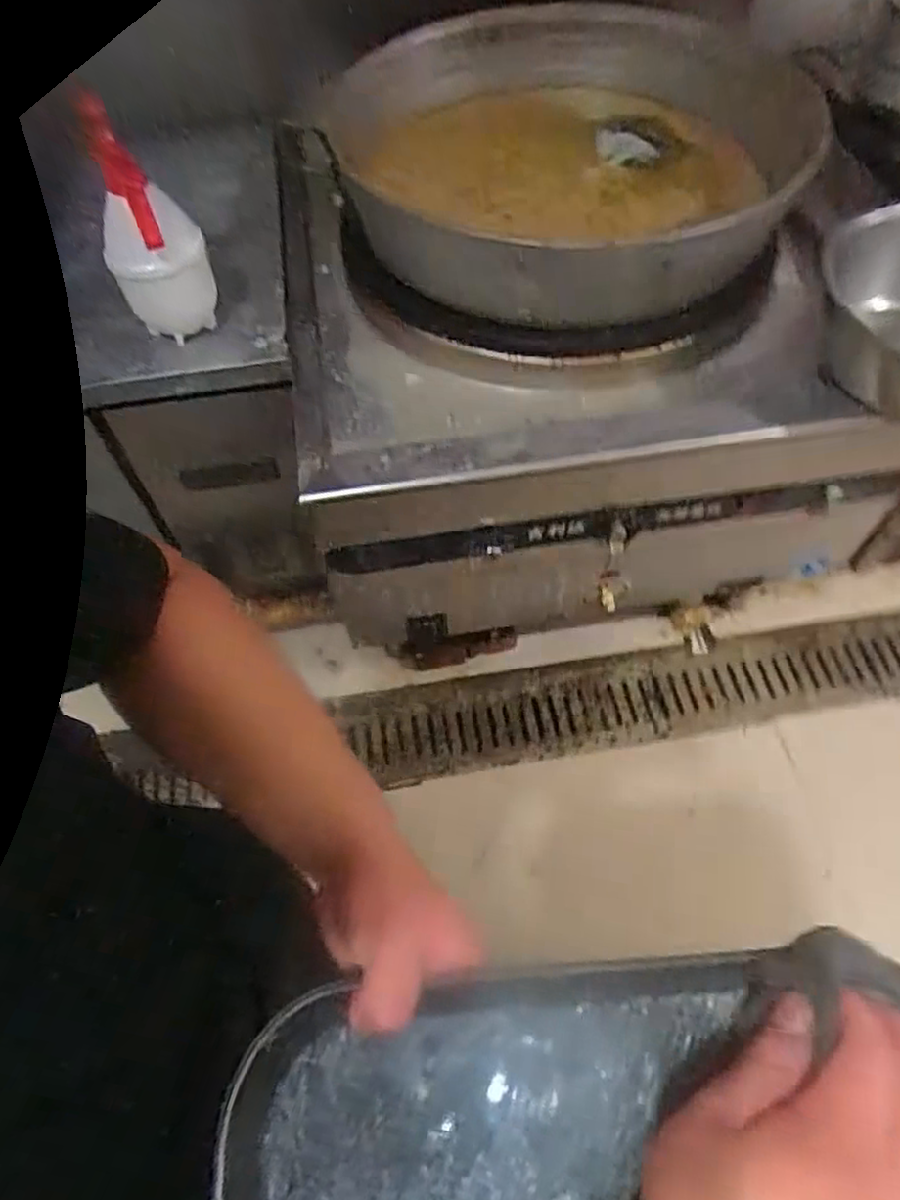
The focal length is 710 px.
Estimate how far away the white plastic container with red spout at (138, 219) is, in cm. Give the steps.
Endpoints: (79, 94), (210, 331)
Actual size ≈ 33.2 cm
Size in the image = √((210 - 79)² + (331 - 94)²) = 271 px
Distance from the camera = focal length · actual size / size in the image = 710 · 33.2 / 271 = 87.0 cm
